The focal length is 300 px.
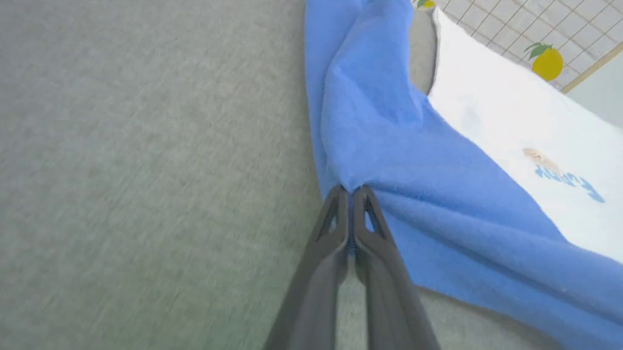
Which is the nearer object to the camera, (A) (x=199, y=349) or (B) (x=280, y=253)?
(A) (x=199, y=349)

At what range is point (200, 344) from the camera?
0.117 metres

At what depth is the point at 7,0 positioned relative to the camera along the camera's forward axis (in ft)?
0.578

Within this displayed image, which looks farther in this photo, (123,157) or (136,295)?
(123,157)

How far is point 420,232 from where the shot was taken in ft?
0.462

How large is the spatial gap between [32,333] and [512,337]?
204mm

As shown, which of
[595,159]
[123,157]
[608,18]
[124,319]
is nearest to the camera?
[124,319]

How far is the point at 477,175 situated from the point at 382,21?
111mm

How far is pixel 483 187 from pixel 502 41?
0.784m

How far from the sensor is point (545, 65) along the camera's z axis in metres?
0.715

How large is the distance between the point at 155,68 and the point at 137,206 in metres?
0.083

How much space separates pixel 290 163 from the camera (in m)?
0.160

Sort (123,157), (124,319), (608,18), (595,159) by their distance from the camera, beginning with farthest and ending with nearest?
(608,18)
(595,159)
(123,157)
(124,319)

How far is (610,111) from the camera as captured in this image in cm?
87.8

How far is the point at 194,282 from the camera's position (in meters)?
0.126

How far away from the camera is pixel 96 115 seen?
15.1cm

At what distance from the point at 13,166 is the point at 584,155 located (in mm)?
375

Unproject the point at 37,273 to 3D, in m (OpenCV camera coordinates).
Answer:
(-0.101, 0.036, 0.116)

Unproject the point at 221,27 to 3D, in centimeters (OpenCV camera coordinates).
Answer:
(-6.0, -9.8, 20.4)

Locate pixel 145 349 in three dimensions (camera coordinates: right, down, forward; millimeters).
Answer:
(-60, 63, 113)

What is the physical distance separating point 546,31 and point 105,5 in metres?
0.868

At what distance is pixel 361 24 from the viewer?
19.0 centimetres

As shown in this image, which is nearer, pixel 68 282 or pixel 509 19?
pixel 68 282
